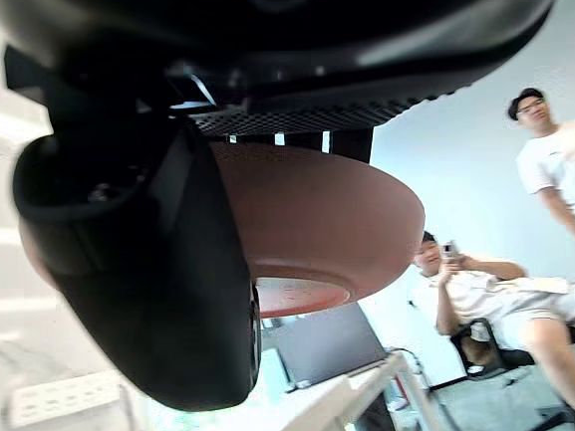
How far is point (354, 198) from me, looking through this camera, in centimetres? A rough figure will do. 8 centimetres
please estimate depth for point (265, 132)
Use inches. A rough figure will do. 3 inches
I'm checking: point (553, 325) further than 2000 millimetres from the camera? Nope
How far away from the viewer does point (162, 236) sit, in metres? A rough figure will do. 0.05 metres
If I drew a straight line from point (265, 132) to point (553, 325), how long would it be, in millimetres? 1646 millimetres
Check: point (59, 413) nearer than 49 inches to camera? Yep
